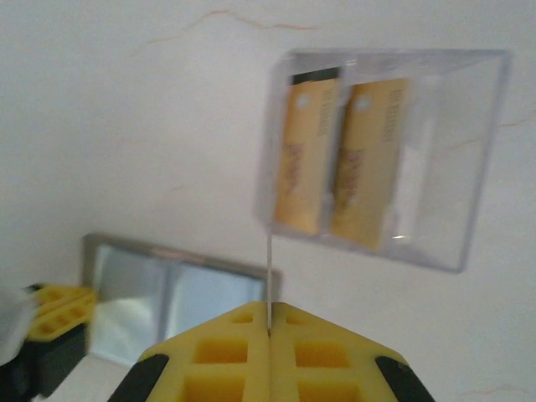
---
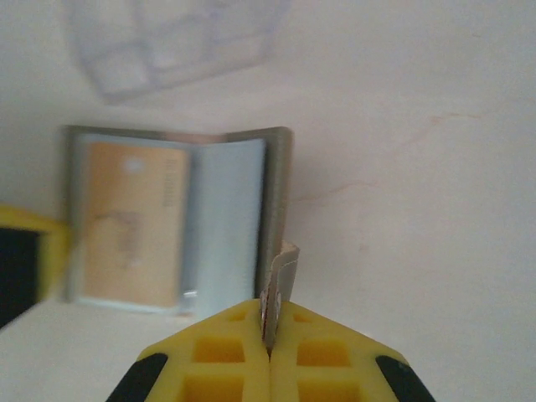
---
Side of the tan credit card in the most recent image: left.
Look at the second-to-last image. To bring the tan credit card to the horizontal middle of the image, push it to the left.
